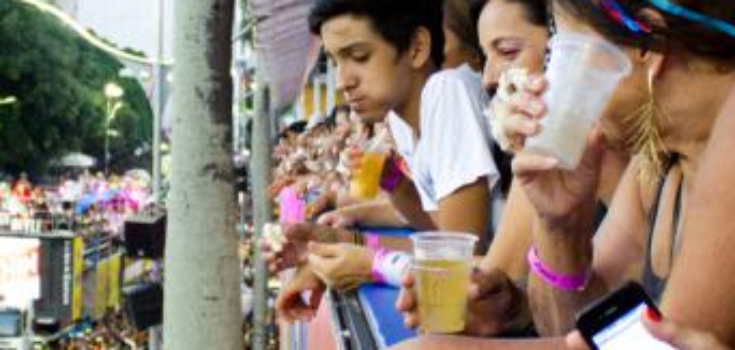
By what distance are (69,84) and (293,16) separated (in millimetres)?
36885

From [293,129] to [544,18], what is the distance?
1931cm

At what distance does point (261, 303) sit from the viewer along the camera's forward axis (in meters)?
17.9

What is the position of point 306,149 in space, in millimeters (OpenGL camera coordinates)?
(-738, 306, -12963)

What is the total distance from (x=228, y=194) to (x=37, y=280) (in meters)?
25.5

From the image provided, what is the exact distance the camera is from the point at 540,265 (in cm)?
218

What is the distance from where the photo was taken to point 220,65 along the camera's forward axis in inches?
282

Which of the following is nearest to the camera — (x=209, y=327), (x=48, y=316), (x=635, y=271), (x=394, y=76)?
(x=635, y=271)

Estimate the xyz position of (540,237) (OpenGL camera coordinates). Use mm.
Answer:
(331, -121, -2145)

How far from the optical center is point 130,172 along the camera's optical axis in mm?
76281

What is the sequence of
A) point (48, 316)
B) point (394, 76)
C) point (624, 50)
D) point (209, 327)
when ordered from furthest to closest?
1. point (48, 316)
2. point (209, 327)
3. point (394, 76)
4. point (624, 50)

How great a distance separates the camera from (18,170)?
51075 mm

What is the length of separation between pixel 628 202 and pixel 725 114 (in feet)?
2.45

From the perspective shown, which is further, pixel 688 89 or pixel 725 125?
pixel 688 89

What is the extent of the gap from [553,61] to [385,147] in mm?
2812

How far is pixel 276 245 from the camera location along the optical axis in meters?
3.58

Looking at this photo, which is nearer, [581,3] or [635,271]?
[581,3]

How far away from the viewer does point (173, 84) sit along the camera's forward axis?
24.7ft

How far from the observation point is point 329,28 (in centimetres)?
369

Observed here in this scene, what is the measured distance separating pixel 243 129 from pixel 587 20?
51893 millimetres

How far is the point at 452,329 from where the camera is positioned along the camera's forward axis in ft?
6.67

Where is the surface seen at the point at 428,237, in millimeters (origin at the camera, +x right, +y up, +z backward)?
(108, -112, -1981)

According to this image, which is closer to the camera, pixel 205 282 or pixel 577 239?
pixel 577 239
